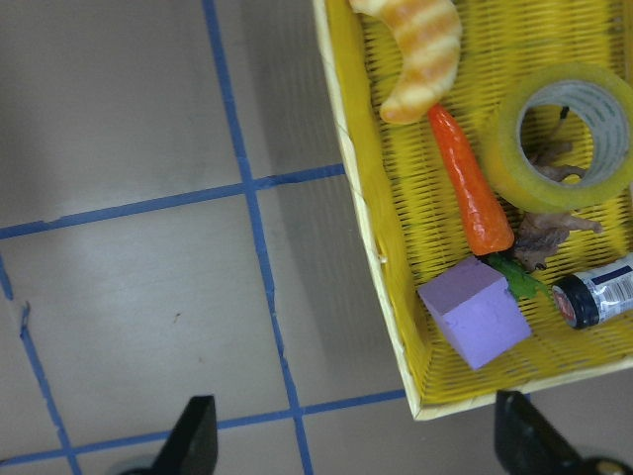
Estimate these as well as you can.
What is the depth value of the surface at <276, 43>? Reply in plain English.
It's about 14.9 inches away.
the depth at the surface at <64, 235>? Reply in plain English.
16.4 inches or so.
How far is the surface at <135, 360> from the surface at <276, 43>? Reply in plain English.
Best guess: 12.8 inches.
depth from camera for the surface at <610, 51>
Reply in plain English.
About 15.0 inches.
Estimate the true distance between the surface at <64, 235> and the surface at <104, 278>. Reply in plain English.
It's about 2.1 inches.
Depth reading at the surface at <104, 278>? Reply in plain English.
16.9 inches or so.
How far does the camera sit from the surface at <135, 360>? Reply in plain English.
Its depth is about 17.8 inches.
